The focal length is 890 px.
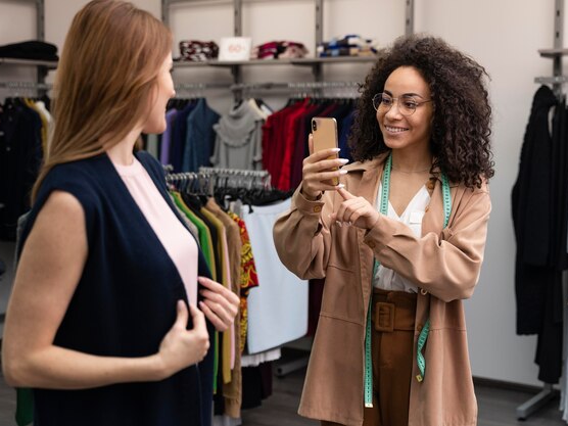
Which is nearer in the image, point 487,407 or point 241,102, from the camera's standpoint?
point 487,407

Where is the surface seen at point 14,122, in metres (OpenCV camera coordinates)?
(-1.81, -0.61, 5.96)

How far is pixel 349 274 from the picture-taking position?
2.26 metres

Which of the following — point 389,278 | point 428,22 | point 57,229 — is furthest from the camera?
point 428,22

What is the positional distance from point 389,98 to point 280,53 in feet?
11.8

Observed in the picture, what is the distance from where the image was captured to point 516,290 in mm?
4777

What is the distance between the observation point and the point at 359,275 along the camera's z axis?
7.36 feet

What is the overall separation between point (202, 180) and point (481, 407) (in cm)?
202

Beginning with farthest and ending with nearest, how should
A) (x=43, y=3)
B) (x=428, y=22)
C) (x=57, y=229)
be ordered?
1. (x=43, y=3)
2. (x=428, y=22)
3. (x=57, y=229)

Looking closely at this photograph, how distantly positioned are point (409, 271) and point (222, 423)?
235 cm

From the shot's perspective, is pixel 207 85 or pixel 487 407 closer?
pixel 487 407

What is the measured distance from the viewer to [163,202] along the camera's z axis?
5.15 ft

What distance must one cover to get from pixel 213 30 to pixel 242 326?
301 centimetres

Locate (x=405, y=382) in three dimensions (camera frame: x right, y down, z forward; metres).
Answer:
(0.30, 0.42, 2.21)

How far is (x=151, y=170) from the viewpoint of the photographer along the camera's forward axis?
1629 mm

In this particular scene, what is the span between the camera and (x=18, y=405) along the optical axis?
11.9 feet

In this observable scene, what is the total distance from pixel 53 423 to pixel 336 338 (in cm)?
96

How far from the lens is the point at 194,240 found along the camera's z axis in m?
1.58

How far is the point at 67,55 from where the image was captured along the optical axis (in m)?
1.46

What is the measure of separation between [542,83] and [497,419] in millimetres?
1819

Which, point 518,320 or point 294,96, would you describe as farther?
point 294,96

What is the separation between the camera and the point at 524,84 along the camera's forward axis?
5.23 meters

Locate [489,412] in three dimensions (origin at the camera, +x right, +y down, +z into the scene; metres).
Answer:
(1.13, 1.09, 4.88)
